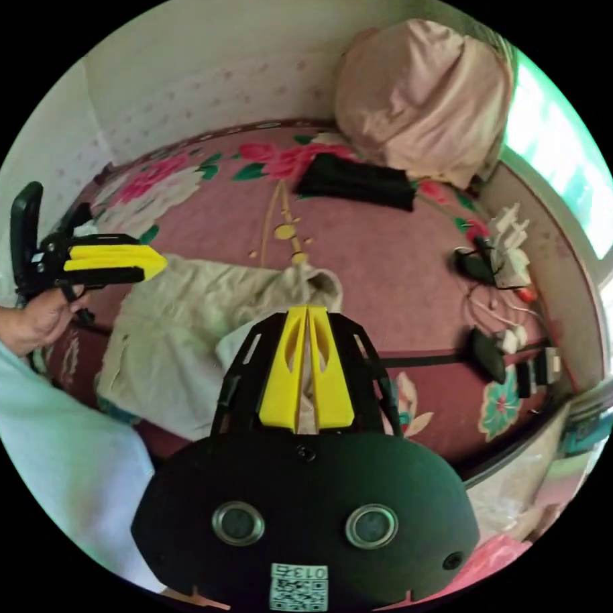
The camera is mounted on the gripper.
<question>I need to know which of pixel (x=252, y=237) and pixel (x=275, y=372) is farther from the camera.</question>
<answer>Pixel (x=252, y=237)</answer>
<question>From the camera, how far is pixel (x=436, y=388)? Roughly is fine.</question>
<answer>0.24 m</answer>
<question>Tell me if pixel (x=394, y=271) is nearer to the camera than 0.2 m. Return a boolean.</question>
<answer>False</answer>
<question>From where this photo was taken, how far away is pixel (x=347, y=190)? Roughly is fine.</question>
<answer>0.41 m</answer>
